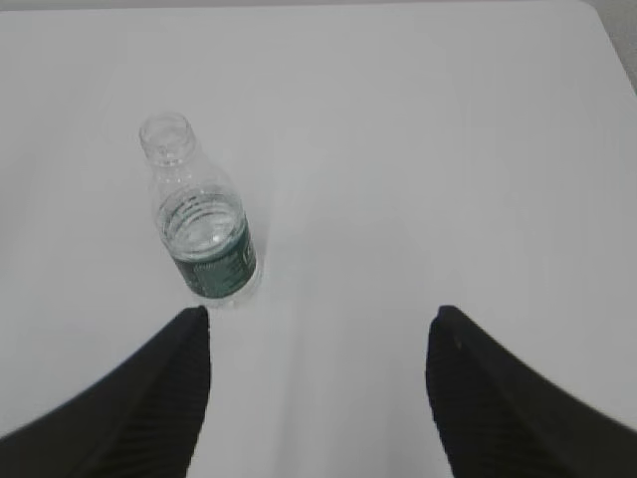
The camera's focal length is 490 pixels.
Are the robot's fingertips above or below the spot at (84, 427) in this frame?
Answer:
above
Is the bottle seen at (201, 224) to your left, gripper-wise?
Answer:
yes
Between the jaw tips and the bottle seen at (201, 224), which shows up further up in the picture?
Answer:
the bottle seen at (201, 224)
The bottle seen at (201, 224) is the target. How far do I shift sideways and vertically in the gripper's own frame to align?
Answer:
left: 7.2 centimetres, down: 6.2 centimetres
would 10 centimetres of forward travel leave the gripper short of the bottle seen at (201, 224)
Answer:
yes
